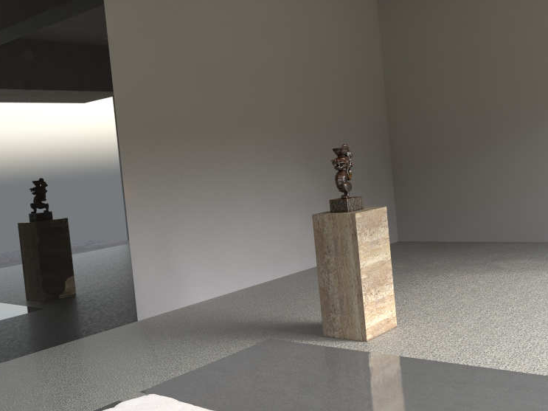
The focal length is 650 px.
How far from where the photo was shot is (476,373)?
2895 mm

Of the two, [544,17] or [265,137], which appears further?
[544,17]

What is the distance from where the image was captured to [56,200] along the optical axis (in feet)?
13.5

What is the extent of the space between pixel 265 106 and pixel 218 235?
1258 mm

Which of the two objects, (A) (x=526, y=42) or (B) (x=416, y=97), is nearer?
(A) (x=526, y=42)

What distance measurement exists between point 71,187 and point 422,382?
8.29ft

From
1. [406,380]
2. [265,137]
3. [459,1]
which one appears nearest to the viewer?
[406,380]

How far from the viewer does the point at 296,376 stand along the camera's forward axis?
3.08 m

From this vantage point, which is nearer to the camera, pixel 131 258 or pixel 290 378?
pixel 290 378

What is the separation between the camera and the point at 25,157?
3.96 metres

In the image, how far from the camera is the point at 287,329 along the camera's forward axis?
3.96 meters

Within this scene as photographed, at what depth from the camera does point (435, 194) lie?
23.0 feet

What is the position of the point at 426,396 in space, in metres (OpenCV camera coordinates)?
(0.62, 0.78, 2.68)

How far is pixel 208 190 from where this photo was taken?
5133 mm

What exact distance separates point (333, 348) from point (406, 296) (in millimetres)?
1243

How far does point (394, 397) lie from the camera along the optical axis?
271cm

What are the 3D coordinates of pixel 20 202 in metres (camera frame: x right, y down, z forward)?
(-1.53, -0.02, 3.93)

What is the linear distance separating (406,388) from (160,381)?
1.19 metres

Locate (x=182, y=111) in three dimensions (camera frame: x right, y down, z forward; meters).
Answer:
(-0.70, -0.72, 4.95)

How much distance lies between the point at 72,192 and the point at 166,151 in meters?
0.85

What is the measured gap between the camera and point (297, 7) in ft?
20.0

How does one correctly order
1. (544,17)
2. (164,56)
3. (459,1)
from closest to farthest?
(164,56)
(544,17)
(459,1)

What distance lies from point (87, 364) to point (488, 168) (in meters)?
4.54
